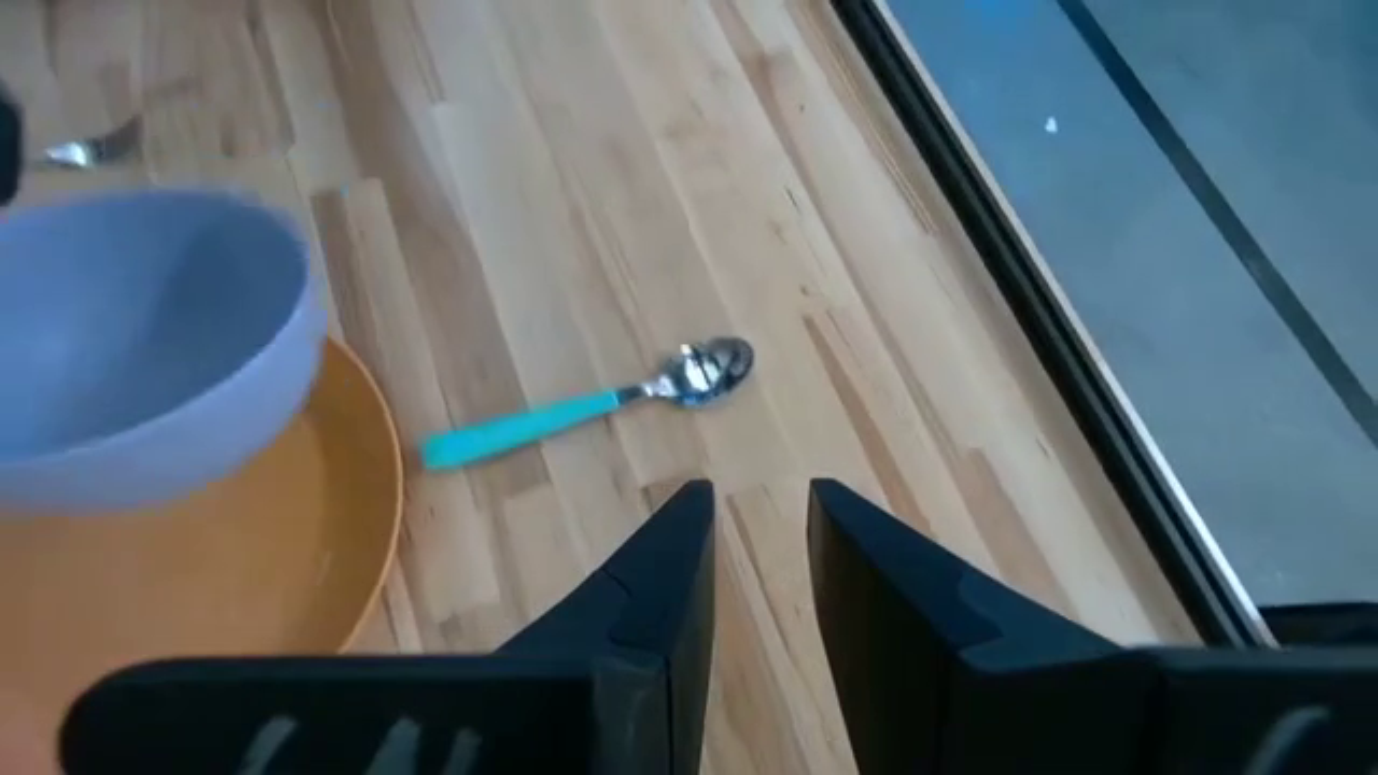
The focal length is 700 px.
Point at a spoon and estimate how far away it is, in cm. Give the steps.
Location: (582, 405)
Edge pixels: (420, 446), (751, 360)
Apparent span = √((751 - 420)² + (446 - 360)²) = 342 px
Physical span ≈ 19.7 cm
Depth = focal length · physical span / apparent span = 700 · 19.7 / 342 = 40.3 cm
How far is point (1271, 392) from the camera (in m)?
1.652
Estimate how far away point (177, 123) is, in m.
0.447
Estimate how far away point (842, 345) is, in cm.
44.7
